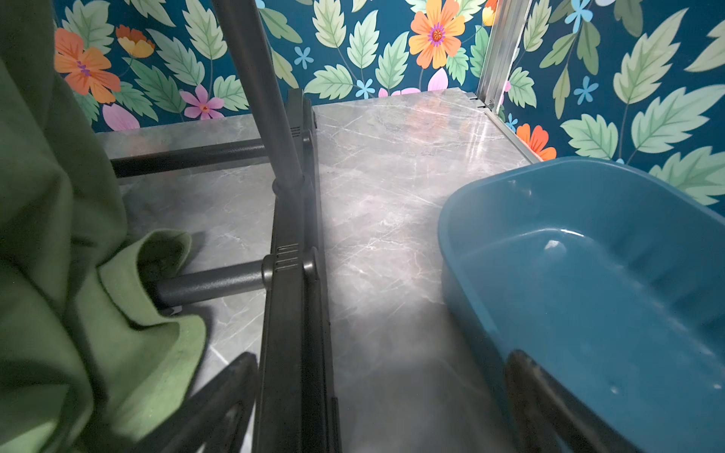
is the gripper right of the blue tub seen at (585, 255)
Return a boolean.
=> false
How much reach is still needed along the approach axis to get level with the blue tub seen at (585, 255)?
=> 110 mm or so.
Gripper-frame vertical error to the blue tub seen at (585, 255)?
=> Move the gripper 27 mm down.
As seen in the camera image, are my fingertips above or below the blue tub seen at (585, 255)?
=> In the camera image, the fingertips are below the blue tub seen at (585, 255).
